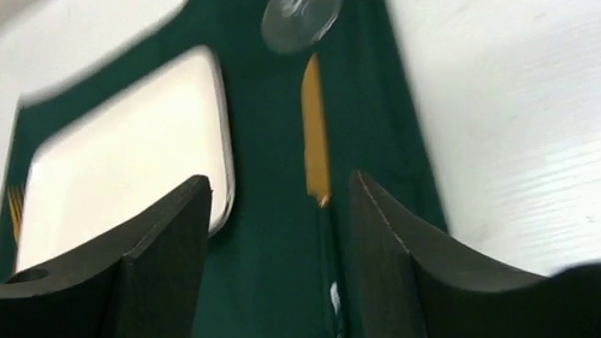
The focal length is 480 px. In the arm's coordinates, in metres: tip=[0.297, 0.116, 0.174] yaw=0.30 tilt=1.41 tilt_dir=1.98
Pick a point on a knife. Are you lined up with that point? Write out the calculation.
Knife: at (320, 179)
Where the gripper would land, going straight down: (442, 264)
Offset right in the picture ≈ -0.071 m
Offset up in the picture ≈ 0.063 m
Picture right, in the arm's axes = (cos(yaw), sin(yaw)) = (cos(0.30), sin(0.30)) = (0.955, 0.296)
Picture up, in the arm's axes = (-sin(yaw), cos(yaw)) = (-0.296, 0.955)
Move = offset right * picture right + offset up * picture up = -0.071 * (0.955, 0.296) + 0.063 * (-0.296, 0.955) = (-0.086, 0.039) m
New position = tip + move = (0.297, 0.116) + (-0.086, 0.039) = (0.211, 0.155) m
Distance to move = sqrt((-0.086)^2 + 0.039^2) = 0.094 m
Lined up (within 0.02 m)? 0.094 >= 0.02, so no
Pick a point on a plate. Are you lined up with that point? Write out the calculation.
Plate: at (126, 161)
Where the gripper would land, going straight down: (442, 264)
Offset right in the picture ≈ -0.265 m
Offset up in the picture ≈ 0.121 m
Picture right, in the arm's axes = (cos(yaw), sin(yaw)) = (cos(0.30), sin(0.30)) = (0.955, 0.296)
Picture up, in the arm's axes = (-sin(yaw), cos(yaw)) = (-0.296, 0.955)
Move = offset right * picture right + offset up * picture up = -0.265 * (0.955, 0.296) + 0.121 * (-0.296, 0.955) = (-0.289, 0.037) m
New position = tip + move = (0.297, 0.116) + (-0.289, 0.037) = (0.008, 0.153) m
Distance to move = sqrt((-0.289)^2 + 0.037^2) = 0.291 m
Lined up (within 0.02 m)? 0.291 >= 0.02, so no
